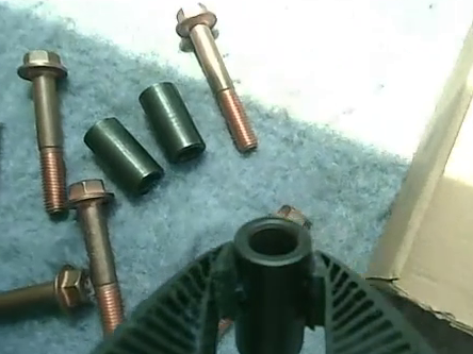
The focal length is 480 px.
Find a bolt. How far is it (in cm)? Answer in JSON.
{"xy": [195, 19], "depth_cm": 22.3}
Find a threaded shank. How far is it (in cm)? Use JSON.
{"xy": [231, 106], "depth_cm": 22.0}
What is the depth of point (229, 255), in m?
0.114
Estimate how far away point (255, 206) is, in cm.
21.5
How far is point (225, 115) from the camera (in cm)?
22.2
